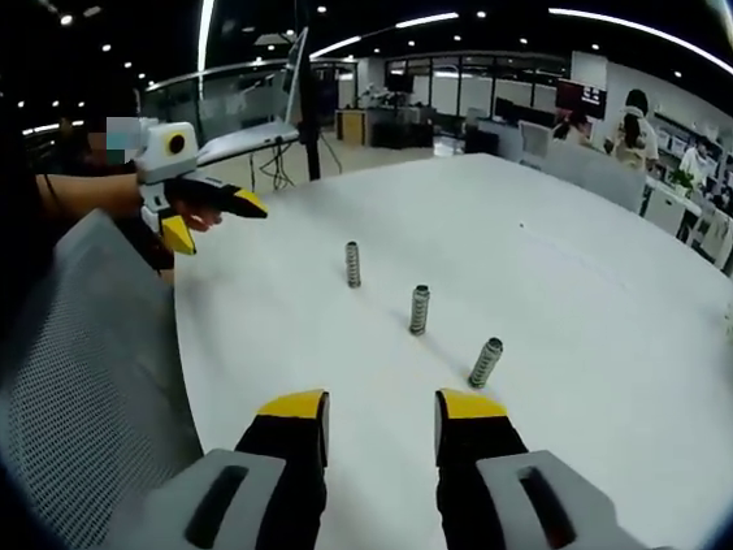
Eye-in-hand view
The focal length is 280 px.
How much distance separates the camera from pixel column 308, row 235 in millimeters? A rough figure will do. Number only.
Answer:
456
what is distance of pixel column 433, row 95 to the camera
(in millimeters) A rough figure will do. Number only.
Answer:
4953
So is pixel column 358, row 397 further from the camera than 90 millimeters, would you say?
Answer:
yes
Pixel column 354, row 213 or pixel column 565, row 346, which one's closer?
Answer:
pixel column 565, row 346
